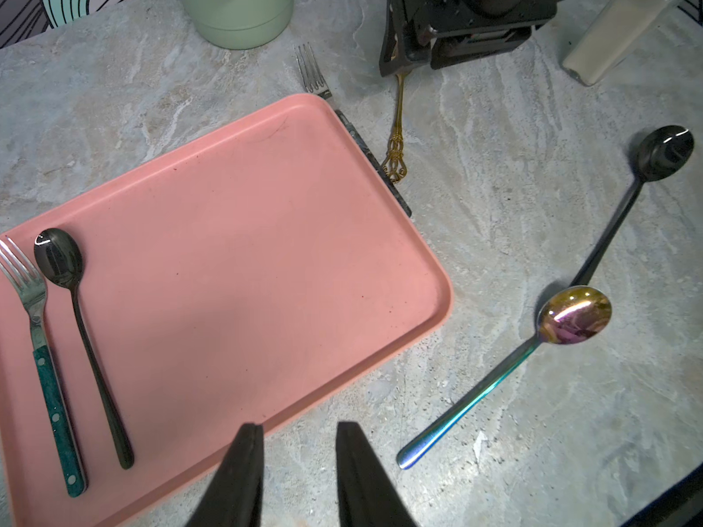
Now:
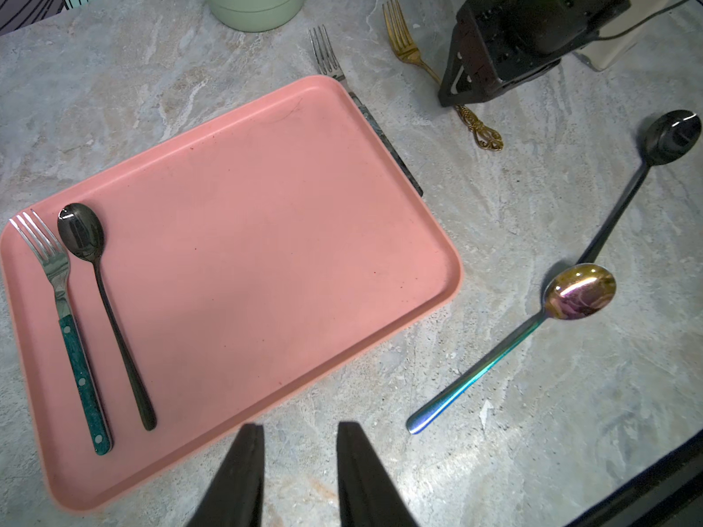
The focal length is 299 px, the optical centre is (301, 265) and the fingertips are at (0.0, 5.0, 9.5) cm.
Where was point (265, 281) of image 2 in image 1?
[249, 307]
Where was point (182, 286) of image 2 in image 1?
[162, 313]
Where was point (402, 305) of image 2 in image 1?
[391, 330]
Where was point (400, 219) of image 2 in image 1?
[389, 240]
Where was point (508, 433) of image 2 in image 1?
[503, 466]
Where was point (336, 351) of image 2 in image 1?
[323, 381]
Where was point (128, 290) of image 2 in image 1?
[107, 318]
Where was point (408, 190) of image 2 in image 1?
[396, 209]
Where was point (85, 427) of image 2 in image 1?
[58, 467]
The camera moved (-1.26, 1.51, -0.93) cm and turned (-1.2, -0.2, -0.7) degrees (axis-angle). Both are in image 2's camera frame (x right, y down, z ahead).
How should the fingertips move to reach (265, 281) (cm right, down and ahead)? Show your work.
Match in image 1: (249, 307)
Lens distortion: small, but non-square pixels can throw off triangulation
Depth ≈ 27.9 cm
Right of the camera = (x - centre x) × depth / focal length = (265 - 301) × 27.9 / 299 = -3.4 cm
Down from the camera = (y - centre y) × depth / focal length = (281 - 265) × 27.9 / 299 = 1.5 cm
From the fingertips = (right, down, depth) - fingertips = (-3.4, 1.5, 27.9) - (0.0, 5.0, 9.5) = (-3.4, -3.5, 18.4) cm
Between the fingers? no
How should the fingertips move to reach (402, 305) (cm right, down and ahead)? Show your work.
Match in image 1: (391, 330)
Lens distortion: small, but non-square pixels can throw off triangulation
Depth ≈ 27.0 cm
Right of the camera ≈ 9.2 cm
Down from the camera ≈ 3.4 cm
From the fingertips = (right, down, depth) - fingertips = (9.2, 3.4, 27.0) - (0.0, 5.0, 9.5) = (9.2, -1.6, 17.5) cm
Between the fingers? no
